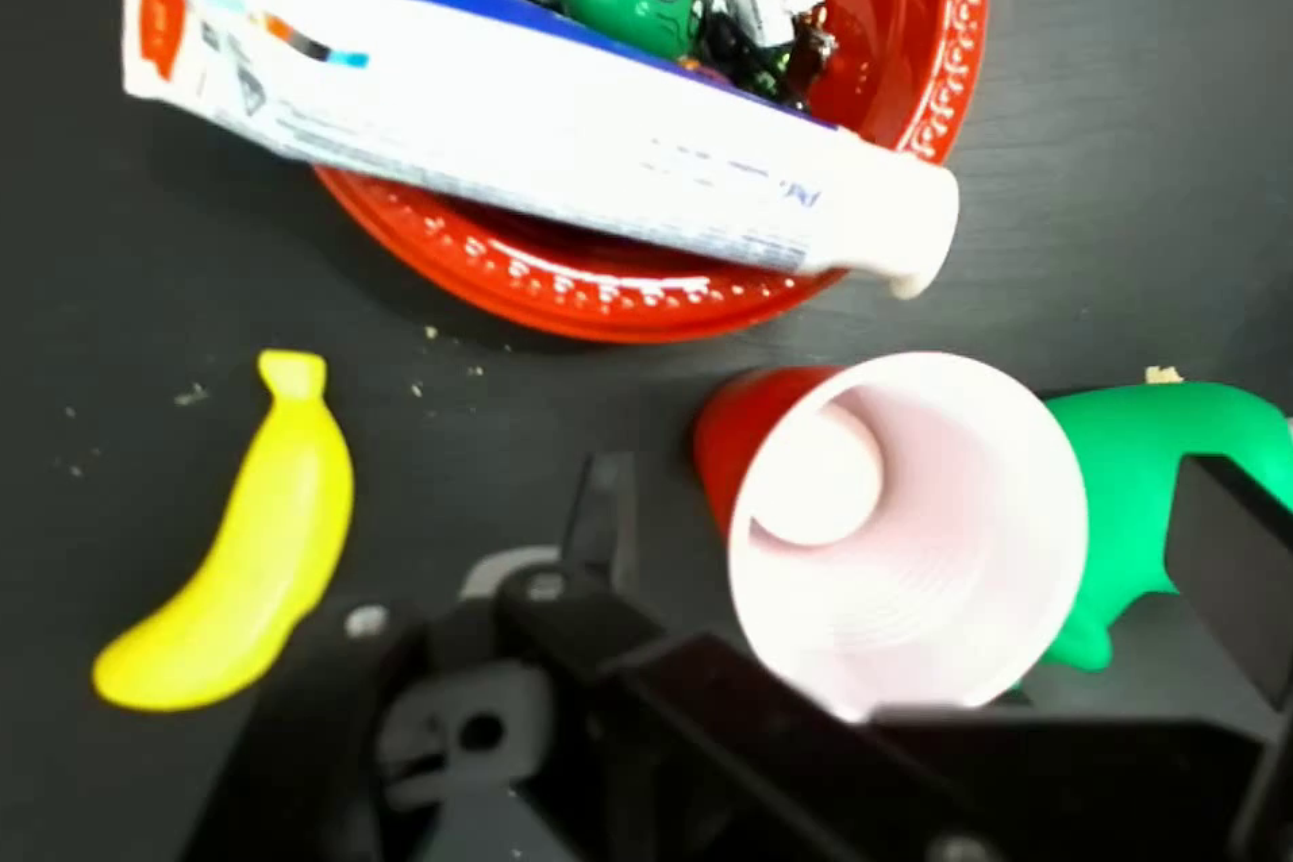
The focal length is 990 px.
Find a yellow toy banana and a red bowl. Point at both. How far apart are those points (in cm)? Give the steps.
Yellow toy banana: pixel (201, 647), depth ~ 24.8 cm
Red bowl: pixel (604, 289), depth ~ 23.9 cm
Gap across the image ~ 13.5 cm
Depth gap = 24.8 - 23.9 = 0.9 cm
Total distance = sqrt(gap across the image**2 + depth gap**2) = sqrt(13.5**2 + 0.9**2) = 13.5 cm
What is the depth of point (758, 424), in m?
0.22
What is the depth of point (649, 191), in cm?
20.8
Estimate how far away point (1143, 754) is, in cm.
9.1
